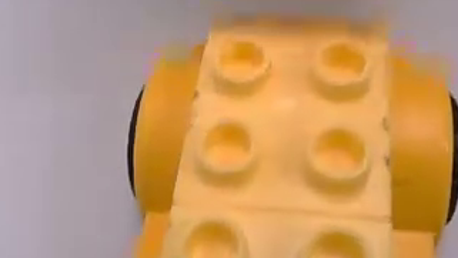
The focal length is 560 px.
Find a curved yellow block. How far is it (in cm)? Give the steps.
Location: (420, 97)
Endpoints: (421, 69), (421, 230)
Size in pixels = 230 - 69 = 161 px
Physical size ≈ 2.9 cm
Distance from the camera = focal length × physical size / size in pixels = 560 × 2.9 / 161 = 10.1 cm
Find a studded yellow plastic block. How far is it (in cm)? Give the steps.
Location: (290, 133)
Endpoints: (192, 112), (387, 124)
Size in pixels = √((387 - 192)² + (124 - 112)²) = 195 px
Physical size ≈ 3.1 cm
Distance from the camera = focal length × physical size / size in pixels = 560 × 3.1 / 195 = 8.9 cm
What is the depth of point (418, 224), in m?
0.097
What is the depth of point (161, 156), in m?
0.098
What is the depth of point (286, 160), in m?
0.085
